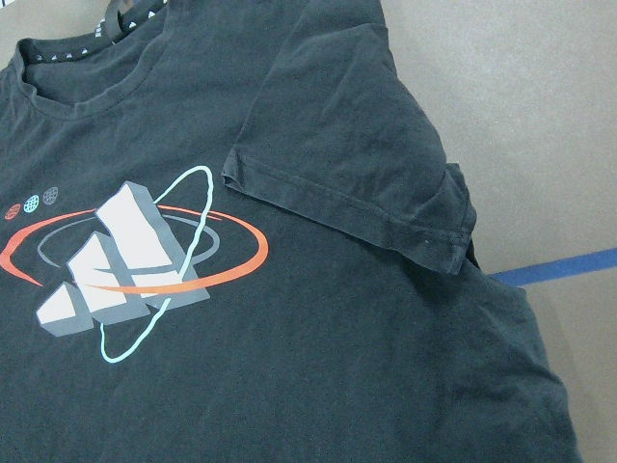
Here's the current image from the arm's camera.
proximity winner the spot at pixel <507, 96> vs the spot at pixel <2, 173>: the spot at pixel <507, 96>
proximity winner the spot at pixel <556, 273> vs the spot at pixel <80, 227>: the spot at pixel <556, 273>
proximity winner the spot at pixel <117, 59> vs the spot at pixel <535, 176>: the spot at pixel <535, 176>
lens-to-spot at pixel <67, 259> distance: 37.2 centimeters
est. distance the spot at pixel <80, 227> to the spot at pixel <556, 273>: 35.4 centimeters
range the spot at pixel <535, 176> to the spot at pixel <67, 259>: 35.8 centimeters
